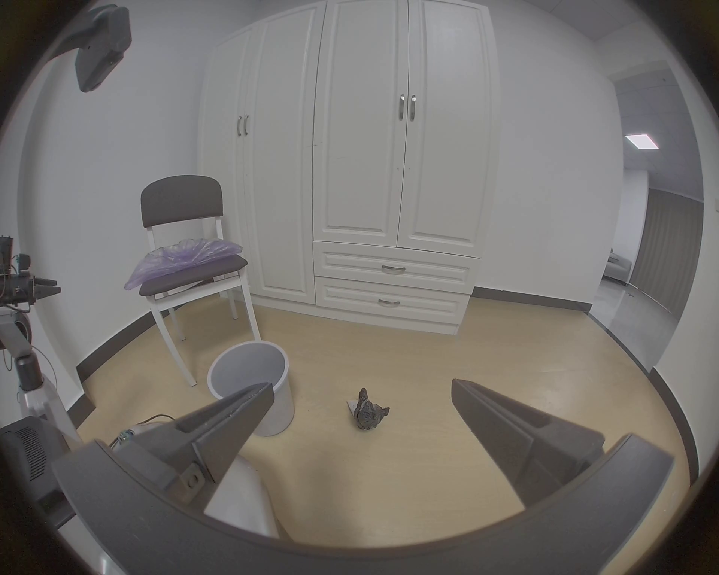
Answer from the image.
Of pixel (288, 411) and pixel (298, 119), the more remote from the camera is pixel (298, 119).
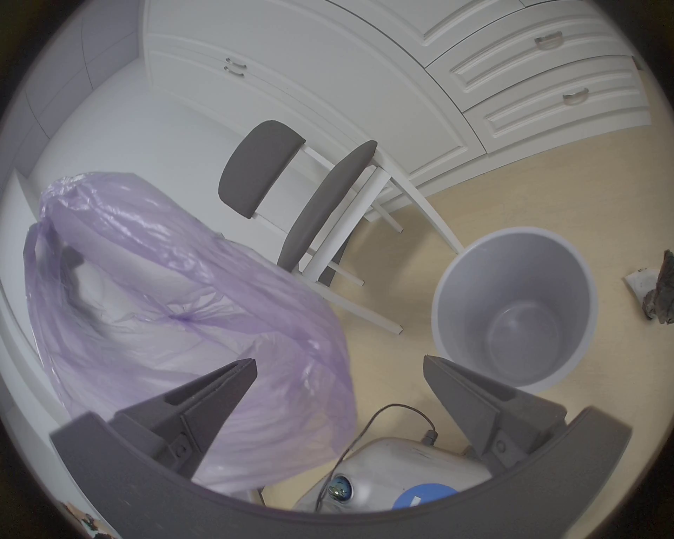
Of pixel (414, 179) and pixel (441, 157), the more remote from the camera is pixel (414, 179).
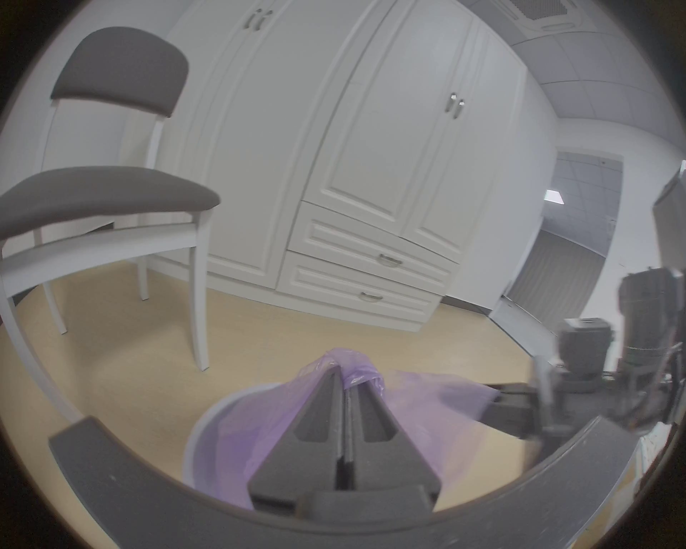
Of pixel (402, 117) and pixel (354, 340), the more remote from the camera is pixel (354, 340).
